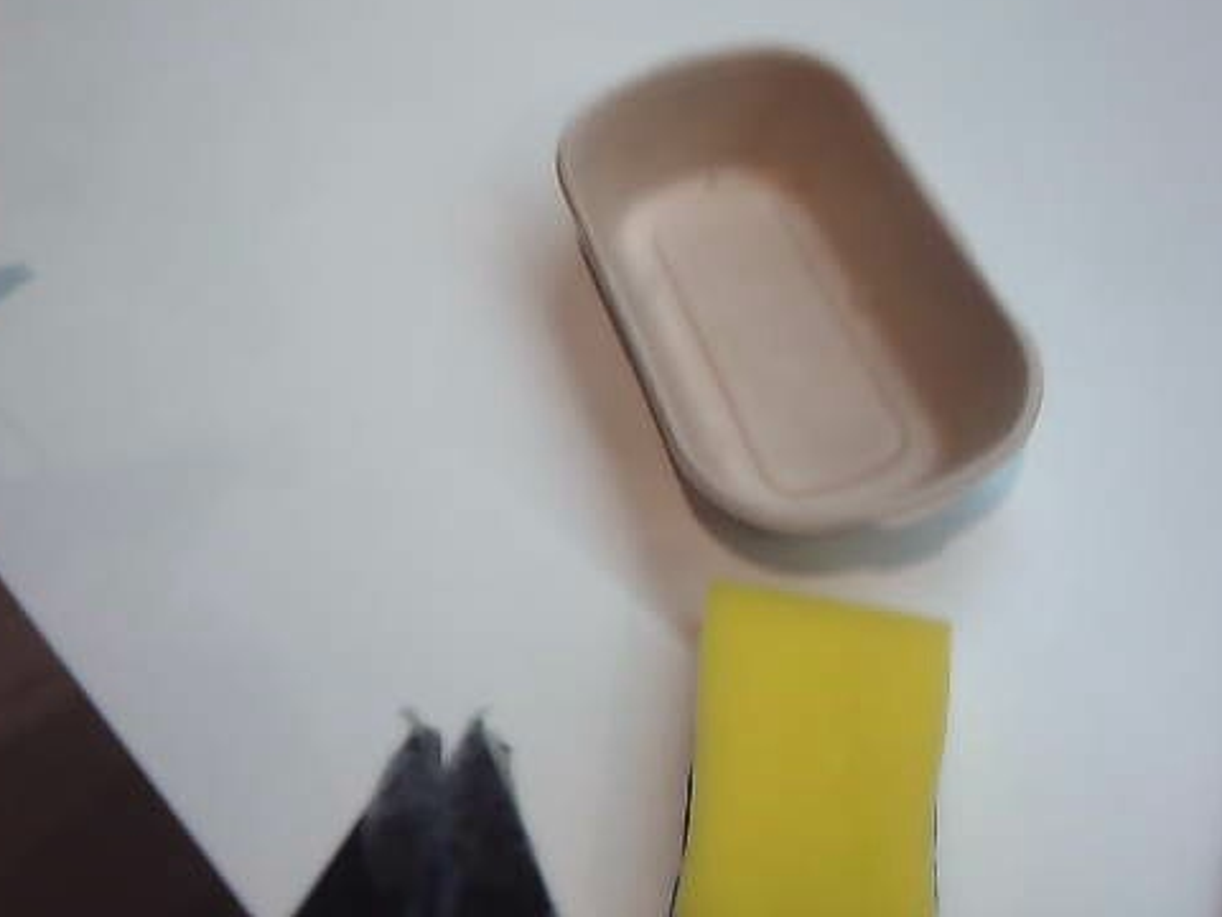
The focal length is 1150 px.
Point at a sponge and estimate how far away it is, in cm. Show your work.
Position in the image: (815, 755)
Endpoints: (697, 748), (940, 765)
Apparent span = √((940 − 697)² + (765 − 748)²) = 244 px
Actual span ≈ 6.2 cm
Distance from the camera = focal length × actual span / apparent span = 1150 × 6.2 / 244 = 29.2 cm
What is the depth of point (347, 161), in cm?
49.1
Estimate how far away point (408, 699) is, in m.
0.36
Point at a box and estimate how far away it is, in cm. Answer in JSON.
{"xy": [805, 294], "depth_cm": 41.6}
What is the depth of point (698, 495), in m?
0.38
